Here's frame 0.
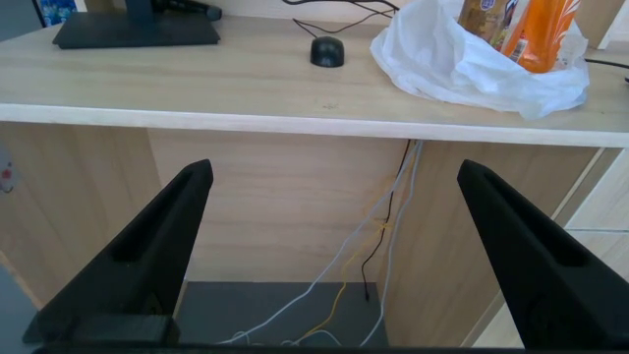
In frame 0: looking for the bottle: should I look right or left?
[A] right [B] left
A
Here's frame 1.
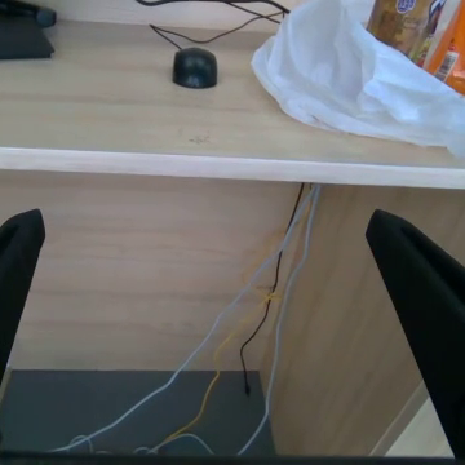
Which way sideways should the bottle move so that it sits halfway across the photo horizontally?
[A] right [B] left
B
